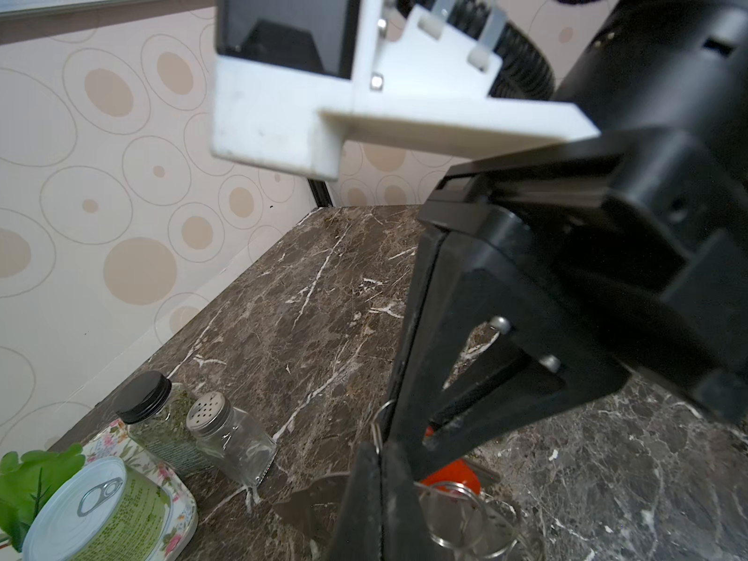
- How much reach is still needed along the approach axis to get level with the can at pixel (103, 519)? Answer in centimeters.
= 8.0
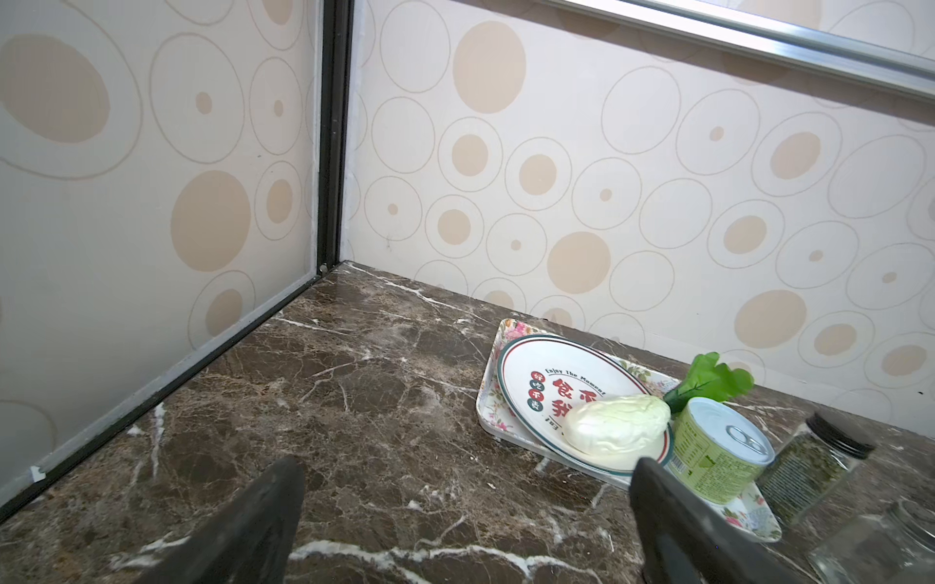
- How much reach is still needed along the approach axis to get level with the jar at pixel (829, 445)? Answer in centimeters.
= 13.6
